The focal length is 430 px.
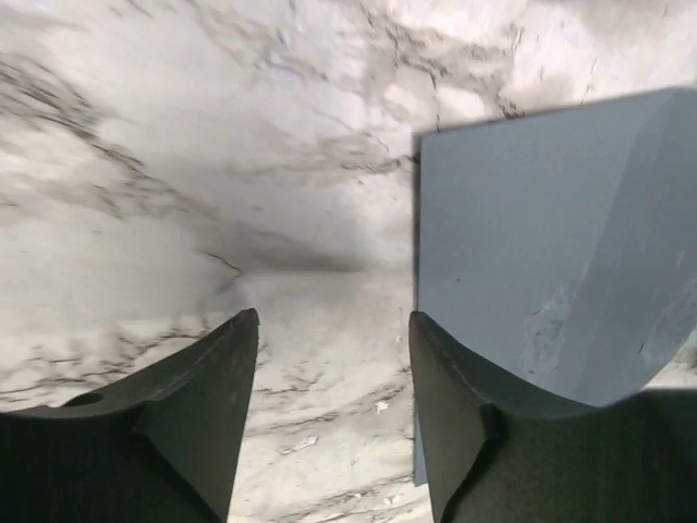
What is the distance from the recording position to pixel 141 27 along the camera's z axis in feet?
0.346

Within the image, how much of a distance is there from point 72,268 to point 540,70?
167mm

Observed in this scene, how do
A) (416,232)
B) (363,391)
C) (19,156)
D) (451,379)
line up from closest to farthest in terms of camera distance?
(451,379), (19,156), (416,232), (363,391)

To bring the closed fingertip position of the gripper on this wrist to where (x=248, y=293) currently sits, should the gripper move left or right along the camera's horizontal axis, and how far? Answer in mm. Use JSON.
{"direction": "left", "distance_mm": 31}

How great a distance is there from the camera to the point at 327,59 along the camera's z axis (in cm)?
12.3

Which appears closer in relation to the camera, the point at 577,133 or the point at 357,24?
the point at 357,24

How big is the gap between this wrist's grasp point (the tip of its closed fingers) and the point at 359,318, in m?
0.032

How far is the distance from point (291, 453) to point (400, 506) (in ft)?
0.357

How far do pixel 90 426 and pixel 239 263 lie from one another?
0.323ft

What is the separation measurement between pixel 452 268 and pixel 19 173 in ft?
0.493

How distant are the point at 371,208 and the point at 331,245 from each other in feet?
0.065

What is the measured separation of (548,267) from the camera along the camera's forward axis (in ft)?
0.655

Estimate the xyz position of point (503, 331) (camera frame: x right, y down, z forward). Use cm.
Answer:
(7.6, 3.3, 21.4)

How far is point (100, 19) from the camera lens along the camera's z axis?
0.335 ft

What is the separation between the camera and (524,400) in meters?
0.074

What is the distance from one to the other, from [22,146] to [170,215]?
0.040 metres

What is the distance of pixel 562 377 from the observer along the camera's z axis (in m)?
0.256

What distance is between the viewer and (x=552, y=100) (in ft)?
0.503

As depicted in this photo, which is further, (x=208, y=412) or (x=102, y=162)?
(x=102, y=162)

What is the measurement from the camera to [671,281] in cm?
23.9

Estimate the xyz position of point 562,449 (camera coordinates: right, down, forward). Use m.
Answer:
(0.024, 0.021, 0.048)

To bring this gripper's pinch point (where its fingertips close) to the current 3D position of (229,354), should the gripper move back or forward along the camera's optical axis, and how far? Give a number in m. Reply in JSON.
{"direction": "back", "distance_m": 0.038}

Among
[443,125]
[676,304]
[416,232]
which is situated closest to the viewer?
[443,125]

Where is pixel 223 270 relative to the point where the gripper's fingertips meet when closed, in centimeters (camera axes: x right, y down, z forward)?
(-3.8, -1.7, -0.1)

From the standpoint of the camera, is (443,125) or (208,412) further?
(443,125)

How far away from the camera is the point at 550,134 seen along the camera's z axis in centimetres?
16.1

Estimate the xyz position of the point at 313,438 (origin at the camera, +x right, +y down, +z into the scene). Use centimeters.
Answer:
(-1.9, 8.5, 21.2)
